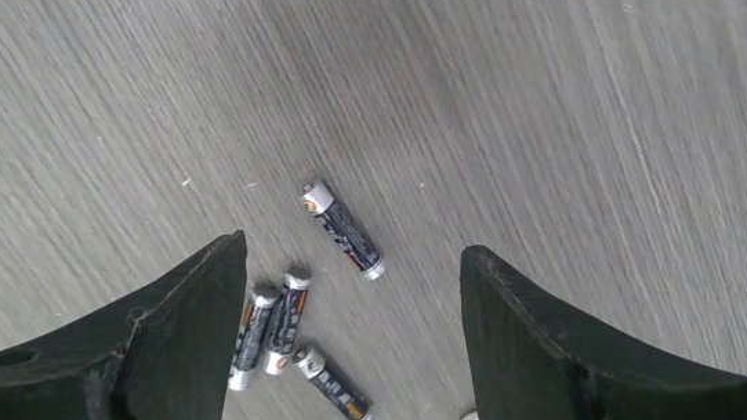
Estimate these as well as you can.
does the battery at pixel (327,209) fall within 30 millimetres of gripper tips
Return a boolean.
False
